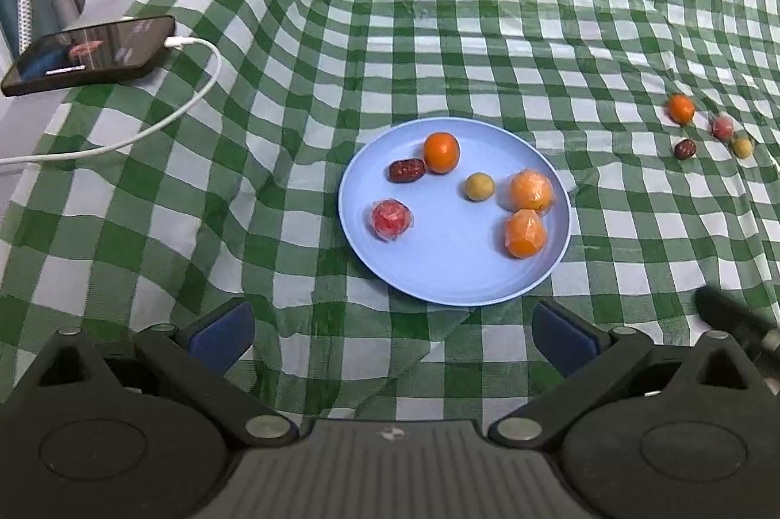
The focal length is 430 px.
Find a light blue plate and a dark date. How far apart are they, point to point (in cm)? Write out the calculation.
Light blue plate: at (442, 276), depth: about 33.2 cm
Dark date: at (684, 148), depth: about 40.4 cm
Gap in the image plane: about 31.5 cm
Depth gap = 40.4 - 33.2 = 7.2 cm
Distance = sqrt(gap in the image plane^2 + depth gap^2) = sqrt(31.5^2 + 7.2^2) = 32.3 cm
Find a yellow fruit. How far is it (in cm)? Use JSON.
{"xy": [742, 146], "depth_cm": 40.8}
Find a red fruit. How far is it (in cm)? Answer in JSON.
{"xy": [722, 126], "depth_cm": 42.5}
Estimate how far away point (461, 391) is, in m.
0.278
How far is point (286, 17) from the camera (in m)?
0.466
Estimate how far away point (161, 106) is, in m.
0.273
